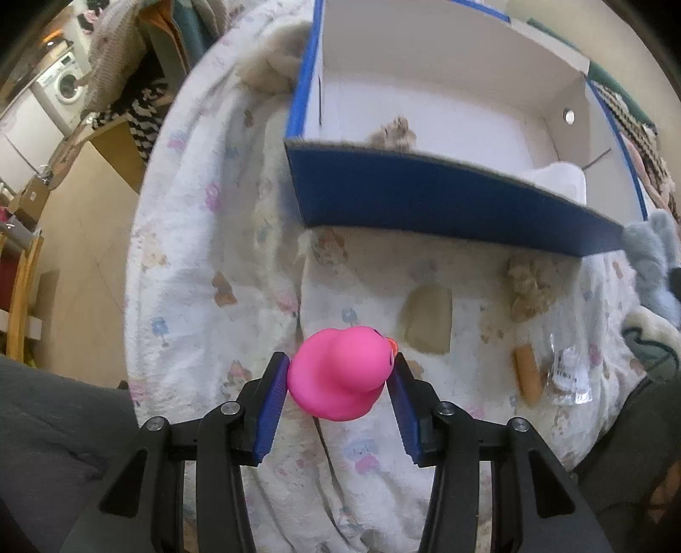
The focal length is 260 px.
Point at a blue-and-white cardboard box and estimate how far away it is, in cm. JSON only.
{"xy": [426, 199], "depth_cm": 14.0}
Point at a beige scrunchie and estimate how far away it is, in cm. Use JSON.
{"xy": [530, 283], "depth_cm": 17.6}
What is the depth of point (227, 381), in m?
0.156
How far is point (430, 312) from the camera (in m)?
0.186
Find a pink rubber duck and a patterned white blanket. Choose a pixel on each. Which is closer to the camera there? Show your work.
Pink rubber duck: at (341, 374), depth ≈ 9.7 cm
Patterned white blanket: at (191, 298), depth ≈ 15.7 cm
Comparison: 9.7 < 15.7
Closer to the camera: pink rubber duck
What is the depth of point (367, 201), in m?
0.152
